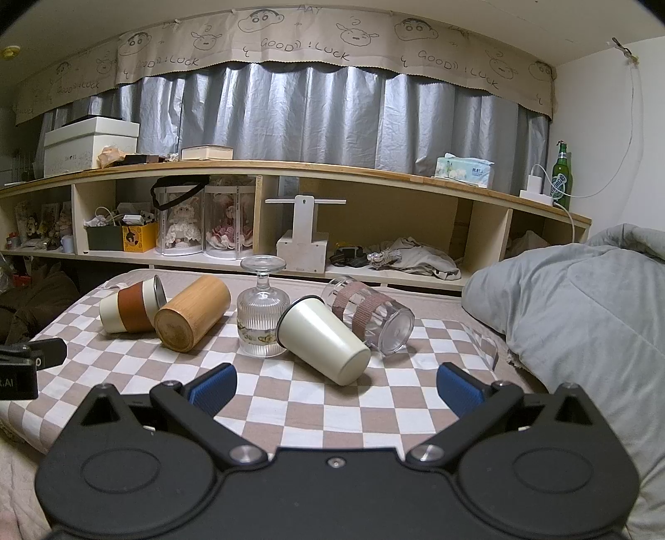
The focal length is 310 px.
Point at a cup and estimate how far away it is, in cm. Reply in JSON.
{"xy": [308, 329], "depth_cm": 36.2}
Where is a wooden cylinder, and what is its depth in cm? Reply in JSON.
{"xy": [183, 321], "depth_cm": 35.6}
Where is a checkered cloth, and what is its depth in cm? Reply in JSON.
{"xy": [285, 403], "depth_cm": 31.8}
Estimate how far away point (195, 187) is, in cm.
81.8
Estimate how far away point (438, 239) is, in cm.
104.7
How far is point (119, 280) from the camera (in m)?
0.65
